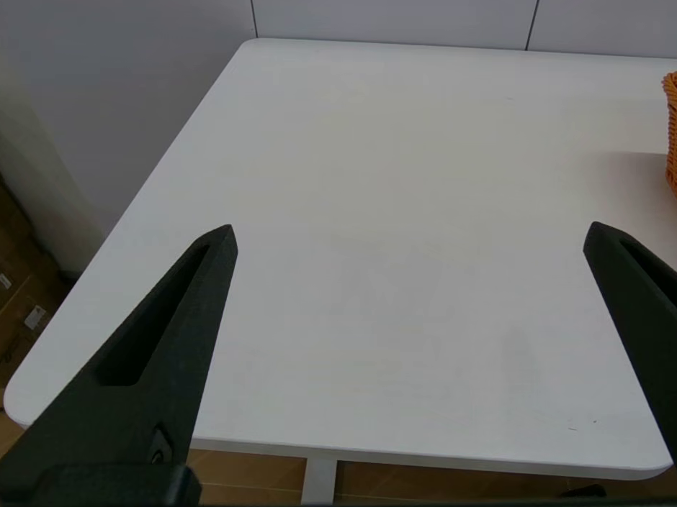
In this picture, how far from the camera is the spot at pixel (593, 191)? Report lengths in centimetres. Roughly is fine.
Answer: 43
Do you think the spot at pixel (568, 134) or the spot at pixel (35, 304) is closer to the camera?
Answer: spot at pixel (568, 134)
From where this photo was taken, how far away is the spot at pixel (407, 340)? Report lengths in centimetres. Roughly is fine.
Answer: 32
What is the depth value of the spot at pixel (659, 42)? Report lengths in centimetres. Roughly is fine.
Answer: 64
